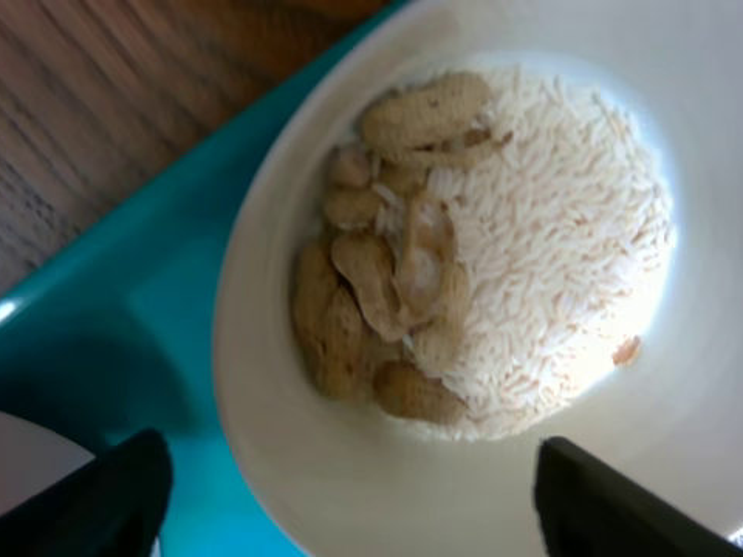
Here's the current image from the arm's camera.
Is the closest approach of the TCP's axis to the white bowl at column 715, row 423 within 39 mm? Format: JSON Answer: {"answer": false}
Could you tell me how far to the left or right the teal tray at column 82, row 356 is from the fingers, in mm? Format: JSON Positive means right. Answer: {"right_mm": -65}
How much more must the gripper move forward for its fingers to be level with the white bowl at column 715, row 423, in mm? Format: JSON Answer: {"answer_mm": 13}
